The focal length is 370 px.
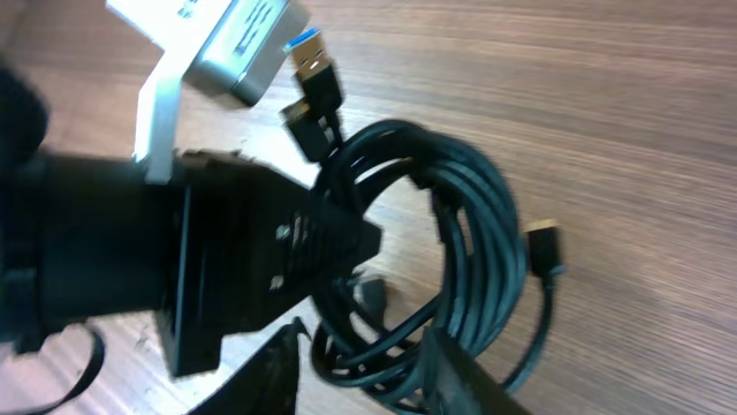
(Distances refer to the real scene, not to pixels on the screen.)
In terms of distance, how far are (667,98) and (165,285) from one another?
0.32 m

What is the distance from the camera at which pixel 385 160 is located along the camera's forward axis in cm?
17.8

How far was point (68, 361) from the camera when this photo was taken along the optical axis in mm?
408

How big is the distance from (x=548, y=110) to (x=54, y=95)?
644mm

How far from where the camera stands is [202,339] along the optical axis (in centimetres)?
10.9

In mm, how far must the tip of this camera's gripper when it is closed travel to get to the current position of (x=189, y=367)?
54

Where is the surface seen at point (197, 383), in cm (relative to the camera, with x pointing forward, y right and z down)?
(34.1, -15.4, 16.2)

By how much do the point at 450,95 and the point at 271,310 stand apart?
0.24 meters

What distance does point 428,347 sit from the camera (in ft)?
0.29

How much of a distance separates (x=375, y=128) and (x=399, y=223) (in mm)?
143

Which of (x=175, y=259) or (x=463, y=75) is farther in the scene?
(x=463, y=75)

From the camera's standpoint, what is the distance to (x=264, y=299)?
0.14 metres

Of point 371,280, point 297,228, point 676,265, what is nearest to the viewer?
point 297,228

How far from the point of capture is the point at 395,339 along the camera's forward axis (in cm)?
17.0

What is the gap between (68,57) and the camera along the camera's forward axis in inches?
21.36

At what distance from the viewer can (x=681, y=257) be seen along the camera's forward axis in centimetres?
23.2

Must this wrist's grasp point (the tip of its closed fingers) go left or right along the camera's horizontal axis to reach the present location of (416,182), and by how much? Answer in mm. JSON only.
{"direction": "right", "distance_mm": 26}

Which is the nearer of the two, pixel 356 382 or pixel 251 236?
pixel 251 236

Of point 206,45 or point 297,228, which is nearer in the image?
point 206,45

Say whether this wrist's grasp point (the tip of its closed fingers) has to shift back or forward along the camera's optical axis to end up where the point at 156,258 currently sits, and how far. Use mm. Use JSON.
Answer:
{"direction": "forward", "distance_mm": 22}

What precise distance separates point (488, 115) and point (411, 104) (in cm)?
6.6

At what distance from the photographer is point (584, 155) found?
0.869 ft

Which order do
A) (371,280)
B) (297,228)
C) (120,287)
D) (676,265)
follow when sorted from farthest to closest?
(371,280), (676,265), (297,228), (120,287)

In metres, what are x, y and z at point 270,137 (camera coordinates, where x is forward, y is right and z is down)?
(0.372, -0.094, -0.069)

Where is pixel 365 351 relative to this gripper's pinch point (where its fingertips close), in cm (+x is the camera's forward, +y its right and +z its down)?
(7.9, 0.1, 3.2)

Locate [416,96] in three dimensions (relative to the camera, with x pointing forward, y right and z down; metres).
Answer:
(0.323, 0.045, -0.096)

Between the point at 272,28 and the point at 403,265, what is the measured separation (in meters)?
0.21
